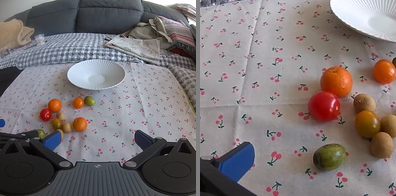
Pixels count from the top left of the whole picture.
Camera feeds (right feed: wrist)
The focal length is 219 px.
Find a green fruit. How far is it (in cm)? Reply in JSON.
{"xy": [329, 156], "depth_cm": 21.6}
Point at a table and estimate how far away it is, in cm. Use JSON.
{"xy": [211, 77], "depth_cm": 30.4}
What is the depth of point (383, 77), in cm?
29.4
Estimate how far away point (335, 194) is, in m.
0.207
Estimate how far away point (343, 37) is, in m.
0.367
